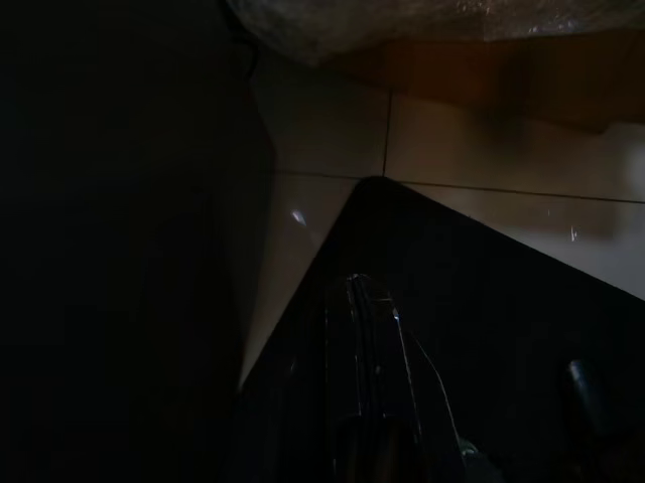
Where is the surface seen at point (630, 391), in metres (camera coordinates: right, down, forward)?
(0.432, 0.213, 0.563)

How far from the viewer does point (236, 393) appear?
0.61 metres

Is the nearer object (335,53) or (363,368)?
(363,368)

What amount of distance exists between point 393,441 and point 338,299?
0.03 meters

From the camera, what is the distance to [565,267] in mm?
630

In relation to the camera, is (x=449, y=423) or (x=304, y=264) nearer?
(x=449, y=423)

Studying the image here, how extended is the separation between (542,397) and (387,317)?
61.3cm

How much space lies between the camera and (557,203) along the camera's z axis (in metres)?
0.67

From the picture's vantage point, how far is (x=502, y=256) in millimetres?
644

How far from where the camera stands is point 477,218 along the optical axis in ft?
2.19

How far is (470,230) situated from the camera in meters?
0.66

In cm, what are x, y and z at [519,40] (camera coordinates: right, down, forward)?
(21.3, -22.2, 43.6)

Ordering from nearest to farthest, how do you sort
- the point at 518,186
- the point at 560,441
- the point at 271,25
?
1. the point at 271,25
2. the point at 560,441
3. the point at 518,186

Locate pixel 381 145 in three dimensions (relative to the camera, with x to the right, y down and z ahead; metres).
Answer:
(0.102, -0.176, 0.729)

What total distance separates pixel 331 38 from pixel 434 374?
17.63 inches

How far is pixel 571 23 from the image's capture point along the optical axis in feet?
1.30

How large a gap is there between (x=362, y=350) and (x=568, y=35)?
497 mm

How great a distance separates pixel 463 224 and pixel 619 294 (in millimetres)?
253

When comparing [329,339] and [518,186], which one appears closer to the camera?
[329,339]

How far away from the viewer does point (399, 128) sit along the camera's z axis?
735mm

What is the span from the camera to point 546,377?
22.82 inches

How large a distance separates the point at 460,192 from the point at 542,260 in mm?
170

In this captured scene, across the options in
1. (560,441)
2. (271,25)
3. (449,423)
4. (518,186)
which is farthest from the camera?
(518,186)
